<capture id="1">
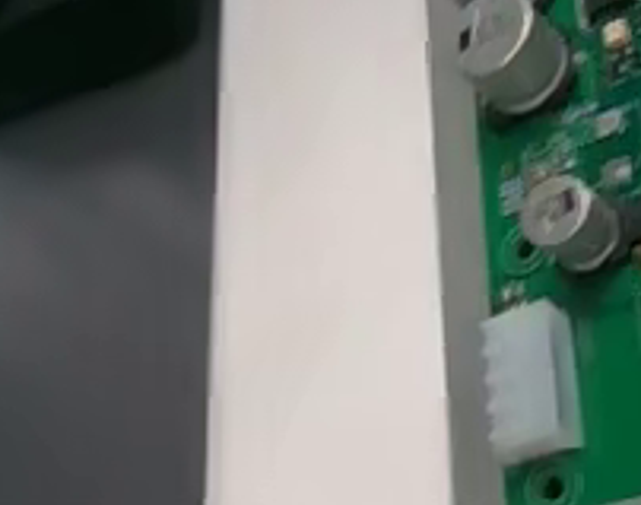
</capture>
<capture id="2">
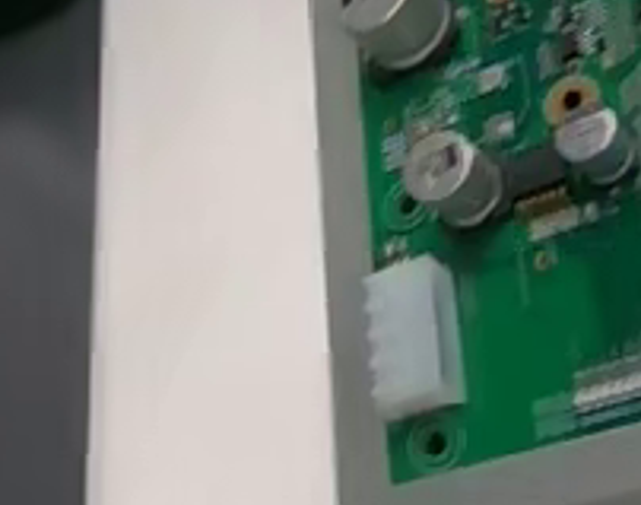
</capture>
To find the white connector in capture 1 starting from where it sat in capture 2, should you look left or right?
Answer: Right.
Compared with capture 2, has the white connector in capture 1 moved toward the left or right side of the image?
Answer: Right.
